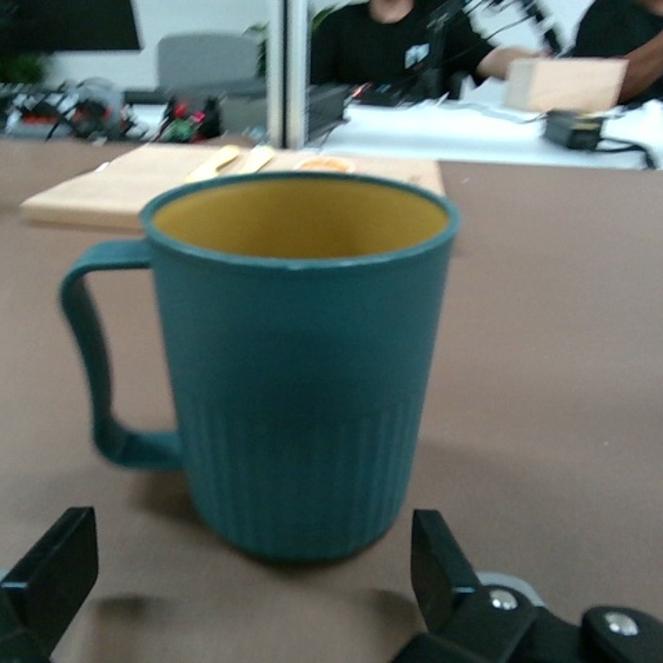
> Width across the cup, please. (in inches) Tell me briefly.
4 inches
> How far into the scene is the cup, counting from the camera? (in inches) Tell me briefly.
Approximately 5 inches.
